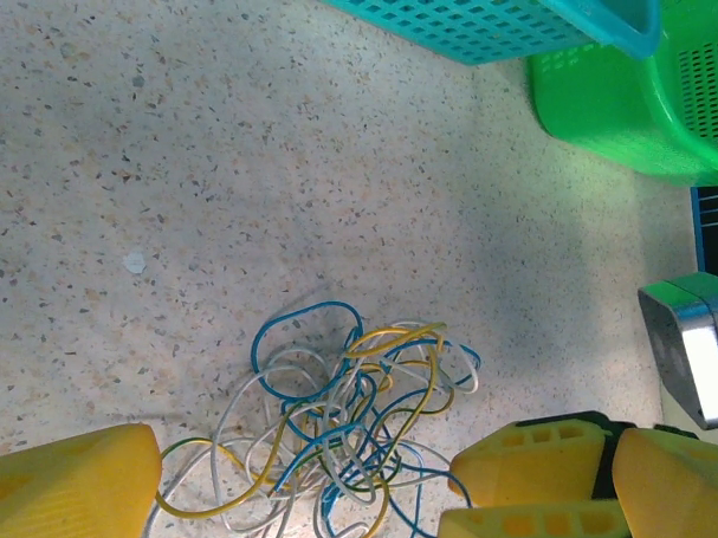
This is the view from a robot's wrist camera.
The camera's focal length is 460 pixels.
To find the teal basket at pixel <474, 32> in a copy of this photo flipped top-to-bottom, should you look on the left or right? right
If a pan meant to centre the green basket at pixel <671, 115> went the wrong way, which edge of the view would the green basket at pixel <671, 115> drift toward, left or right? right
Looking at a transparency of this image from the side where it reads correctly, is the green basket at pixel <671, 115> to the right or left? right
